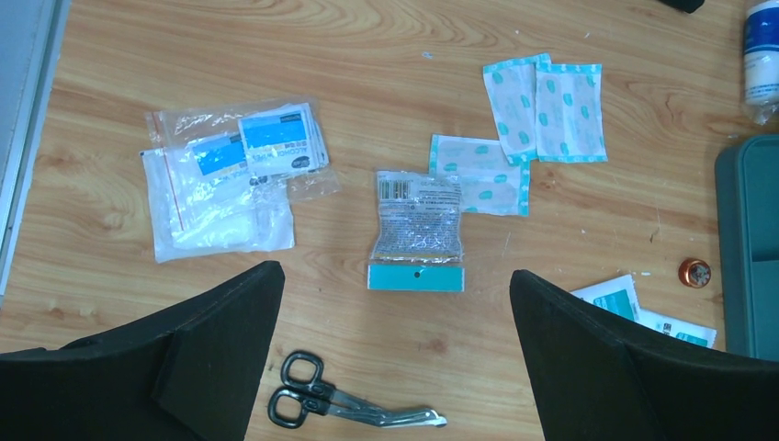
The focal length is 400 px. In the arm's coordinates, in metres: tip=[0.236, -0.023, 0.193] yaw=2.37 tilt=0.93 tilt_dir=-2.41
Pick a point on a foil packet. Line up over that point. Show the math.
Foil packet: pixel (417, 230)
Where the gripper would land: (377, 258)
Error right in the image ≈ 0.031 m
Error up in the image ≈ 0.024 m
Image right, in the arm's axes = (cos(yaw), sin(yaw)) = (cos(2.37), sin(2.37)) = (-0.717, 0.697)
Image up, in the arm's axes = (-sin(yaw), cos(yaw)) = (-0.697, -0.717)
Move = error right * image right + error up * image up = 0.031 * (-0.717, 0.697) + 0.024 * (-0.697, -0.717) = (-0.039, 0.004) m
Goal = tip + move = (0.236, -0.023) + (-0.039, 0.004) = (0.197, -0.019) m
Length of the move = sqrt((-0.039)^2 + 0.004^2) = 0.039 m
Already lined up (within 0.02 m)? 0.039 >= 0.02, so no
